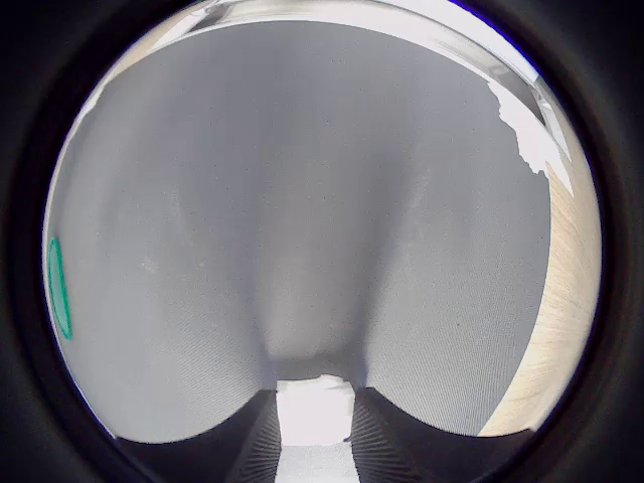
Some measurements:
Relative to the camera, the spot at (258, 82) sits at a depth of 81 millimeters.
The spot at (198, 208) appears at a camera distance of 80 millimeters.
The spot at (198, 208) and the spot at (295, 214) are 31 millimeters apart.
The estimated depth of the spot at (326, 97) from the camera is 81 millimeters.
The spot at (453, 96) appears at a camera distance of 82 millimeters.
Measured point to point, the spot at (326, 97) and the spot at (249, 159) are 33 millimeters apart.
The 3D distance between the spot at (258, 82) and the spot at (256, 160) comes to 33 millimeters.
